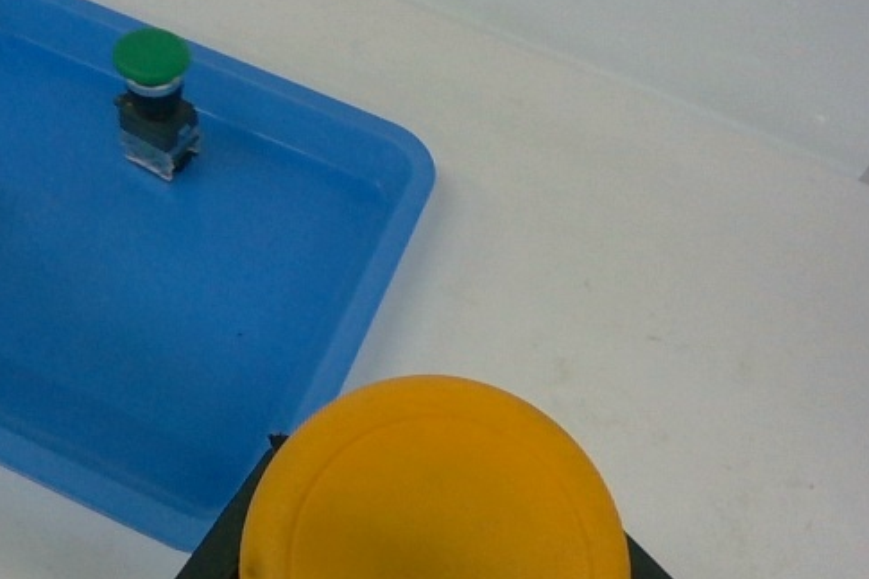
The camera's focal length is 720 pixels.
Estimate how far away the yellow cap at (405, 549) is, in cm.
6.9
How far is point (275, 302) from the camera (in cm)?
36.7
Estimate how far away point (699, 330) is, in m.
0.40
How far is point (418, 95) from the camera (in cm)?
46.8
